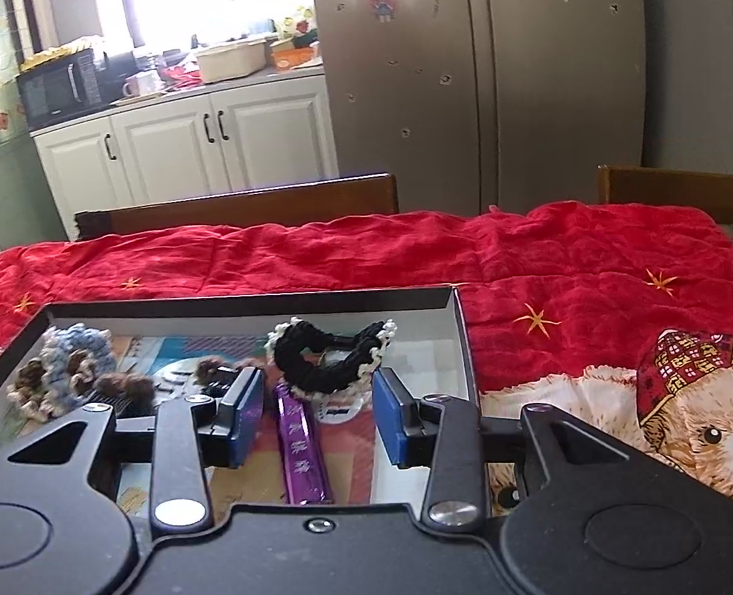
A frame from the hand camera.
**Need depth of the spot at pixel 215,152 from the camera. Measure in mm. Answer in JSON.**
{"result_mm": 1584}

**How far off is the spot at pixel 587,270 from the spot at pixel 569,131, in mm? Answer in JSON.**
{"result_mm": 965}

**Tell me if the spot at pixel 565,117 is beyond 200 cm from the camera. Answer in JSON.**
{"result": false}

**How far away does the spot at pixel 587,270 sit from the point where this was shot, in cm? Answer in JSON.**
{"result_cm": 34.8}

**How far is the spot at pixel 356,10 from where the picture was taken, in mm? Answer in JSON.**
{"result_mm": 995}

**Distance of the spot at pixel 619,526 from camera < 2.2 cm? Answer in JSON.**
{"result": false}

